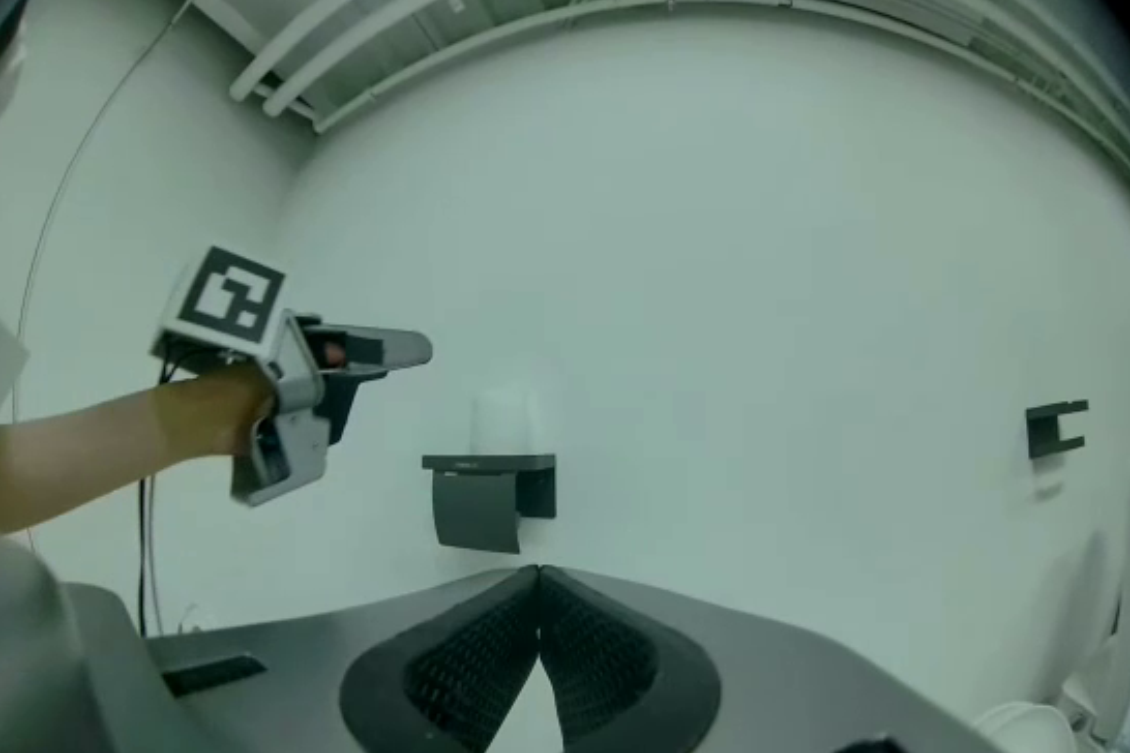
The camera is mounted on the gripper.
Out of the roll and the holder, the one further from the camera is the roll.
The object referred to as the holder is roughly 17.4 cm long.
